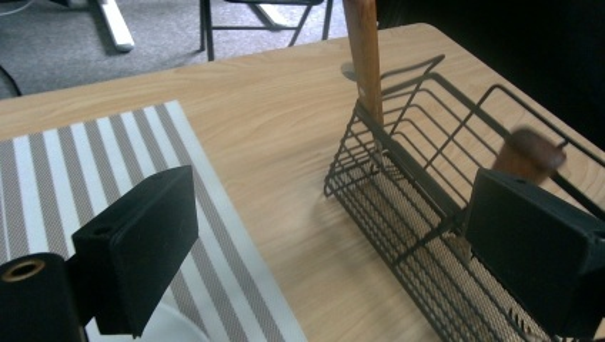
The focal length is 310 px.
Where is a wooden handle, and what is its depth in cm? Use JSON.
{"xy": [365, 16], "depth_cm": 14.3}
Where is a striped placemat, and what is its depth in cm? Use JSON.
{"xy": [72, 167], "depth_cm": 27.5}
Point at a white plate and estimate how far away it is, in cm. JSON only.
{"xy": [169, 327], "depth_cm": 20.2}
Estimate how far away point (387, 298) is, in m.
0.256
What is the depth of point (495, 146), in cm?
40.1
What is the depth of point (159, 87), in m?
0.356
